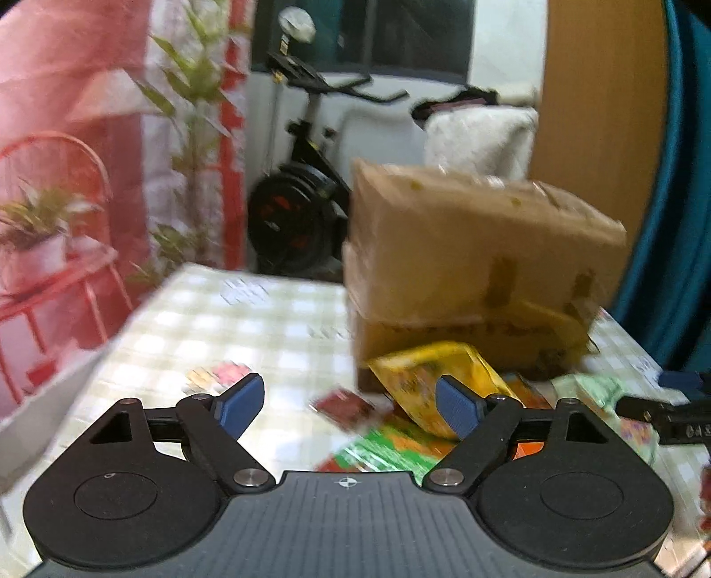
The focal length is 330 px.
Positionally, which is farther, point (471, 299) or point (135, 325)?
point (135, 325)

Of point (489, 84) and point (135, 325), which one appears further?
point (489, 84)

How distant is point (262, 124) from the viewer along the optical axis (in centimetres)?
126.8

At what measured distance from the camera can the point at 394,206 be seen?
239mm

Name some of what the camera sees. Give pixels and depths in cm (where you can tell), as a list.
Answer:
- yellow bag (426, 382): 24.6 cm
- green-and-orange packet (391, 449)
- small pink-and-yellow packet (218, 376): 33.8 cm
- small red packet (347, 407): 32.3 cm
- exercise bike (302, 187): 114.9 cm

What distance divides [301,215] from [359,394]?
977mm

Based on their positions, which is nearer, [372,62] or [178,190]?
[178,190]

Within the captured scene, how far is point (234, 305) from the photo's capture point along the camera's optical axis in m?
0.456

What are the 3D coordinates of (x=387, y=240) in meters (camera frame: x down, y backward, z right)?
(-0.047, -0.254, 0.031)

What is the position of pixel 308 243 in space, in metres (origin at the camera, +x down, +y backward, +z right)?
(-0.224, -1.281, -0.155)

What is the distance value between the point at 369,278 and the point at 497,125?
67.8 cm

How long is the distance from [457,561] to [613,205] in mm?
822

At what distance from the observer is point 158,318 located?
40.7 centimetres

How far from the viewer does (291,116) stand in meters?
1.284

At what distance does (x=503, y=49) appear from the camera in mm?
836

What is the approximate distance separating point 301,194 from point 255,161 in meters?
0.365

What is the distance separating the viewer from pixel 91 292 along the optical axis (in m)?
0.617

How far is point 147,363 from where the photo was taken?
1.094 ft
